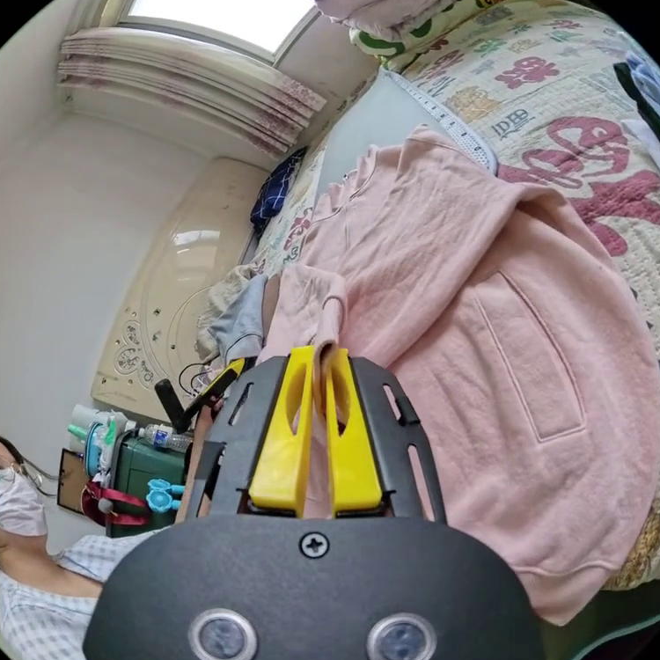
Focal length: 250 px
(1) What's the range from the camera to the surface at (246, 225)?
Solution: 2288 mm
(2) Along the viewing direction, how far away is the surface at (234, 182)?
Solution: 2405 mm
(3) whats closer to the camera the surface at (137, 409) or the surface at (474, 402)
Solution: the surface at (474, 402)
